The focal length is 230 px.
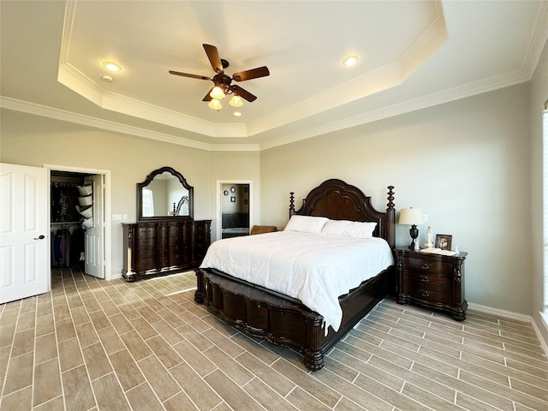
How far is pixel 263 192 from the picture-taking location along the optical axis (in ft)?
19.6

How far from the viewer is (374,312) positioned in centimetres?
307

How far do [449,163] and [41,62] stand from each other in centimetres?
530

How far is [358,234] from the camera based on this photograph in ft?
12.2

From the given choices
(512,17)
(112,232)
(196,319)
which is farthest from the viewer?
(112,232)

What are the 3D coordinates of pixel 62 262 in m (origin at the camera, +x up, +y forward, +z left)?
(-1.33, 5.30, 4.92)

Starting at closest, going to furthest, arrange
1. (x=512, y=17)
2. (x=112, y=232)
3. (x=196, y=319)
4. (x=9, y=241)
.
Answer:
(x=512, y=17), (x=196, y=319), (x=9, y=241), (x=112, y=232)

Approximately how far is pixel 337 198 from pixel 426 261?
179 cm

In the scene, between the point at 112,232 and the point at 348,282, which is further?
the point at 112,232

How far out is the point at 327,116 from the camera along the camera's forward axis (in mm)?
4109

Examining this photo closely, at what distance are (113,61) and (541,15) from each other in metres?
4.51

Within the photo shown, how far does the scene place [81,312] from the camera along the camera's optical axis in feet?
9.99

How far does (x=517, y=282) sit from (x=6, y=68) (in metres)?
6.66

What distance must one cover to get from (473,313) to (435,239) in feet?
3.33

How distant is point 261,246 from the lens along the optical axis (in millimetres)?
2811

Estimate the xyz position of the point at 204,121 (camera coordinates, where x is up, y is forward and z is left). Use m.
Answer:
(1.89, 5.09, 1.56)

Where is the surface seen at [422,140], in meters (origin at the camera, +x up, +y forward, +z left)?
(1.01, 3.54, -2.31)

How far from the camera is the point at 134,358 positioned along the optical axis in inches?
84.2

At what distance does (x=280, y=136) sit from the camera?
530 cm

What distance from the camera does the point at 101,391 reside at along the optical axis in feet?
5.77

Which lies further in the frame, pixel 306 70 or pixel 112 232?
pixel 112 232

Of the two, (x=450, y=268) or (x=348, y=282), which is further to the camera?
(x=450, y=268)

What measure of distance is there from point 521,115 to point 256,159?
4785 mm
